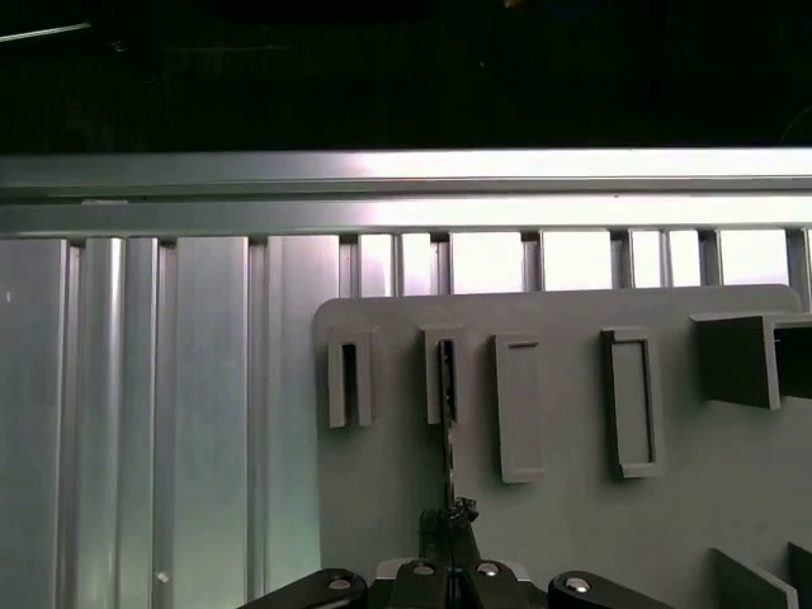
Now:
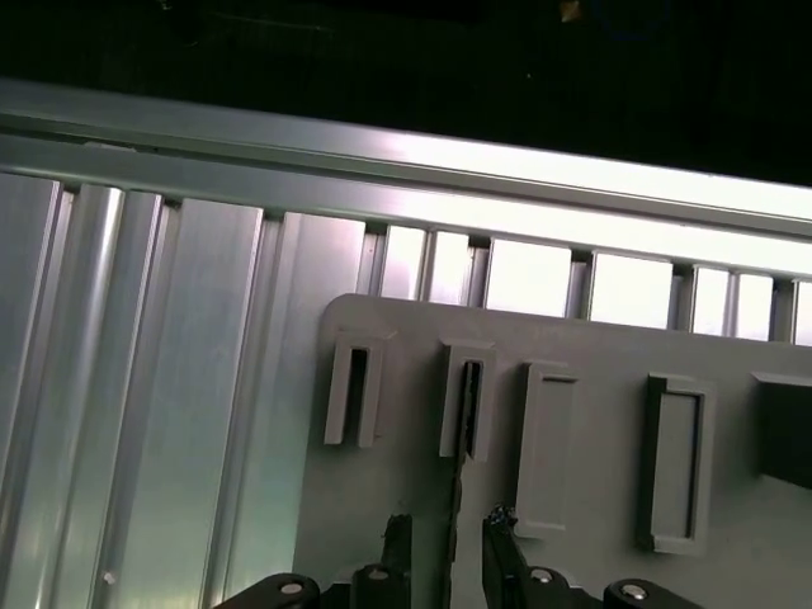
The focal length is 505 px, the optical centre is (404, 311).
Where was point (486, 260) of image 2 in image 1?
[448, 252]
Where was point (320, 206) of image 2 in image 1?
[296, 227]
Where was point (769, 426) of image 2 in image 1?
[708, 358]
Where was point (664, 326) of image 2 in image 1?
[609, 286]
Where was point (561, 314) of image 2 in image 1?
[519, 288]
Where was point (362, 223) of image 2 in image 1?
[335, 236]
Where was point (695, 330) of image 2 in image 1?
[637, 285]
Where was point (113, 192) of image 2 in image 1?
[114, 241]
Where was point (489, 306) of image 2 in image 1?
[455, 291]
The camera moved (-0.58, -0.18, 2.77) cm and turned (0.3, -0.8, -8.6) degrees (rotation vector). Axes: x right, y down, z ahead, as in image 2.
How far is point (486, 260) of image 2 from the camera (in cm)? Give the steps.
In image 1: (448, 252)
Lens distortion: small
Without the rotation = (448, 252) rotated by (-0.3, 0.8, 8.6) degrees = (463, 262)
Parallax in x = 463 - 486 = -23 px
Pixels from centre = 463 - 404 = 59 px
Depth = (focal length * move right - pixels from centre * move ahead) / parallax = (505 * (-0.58) - 59 * 2.77) / (-23) = (-292.9 - 163.43) / (-23) = -456.33 / (-23) = 19.8 cm
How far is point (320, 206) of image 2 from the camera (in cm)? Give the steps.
In image 1: (296, 227)
Lens distortion: small
Without the rotation = (296, 227) rotated by (-0.3, 0.8, 8.6) degrees = (317, 215)
Parallax in y = 215 - 206 = 9 px, too small to triangulate
Depth ≈ 19.0 cm
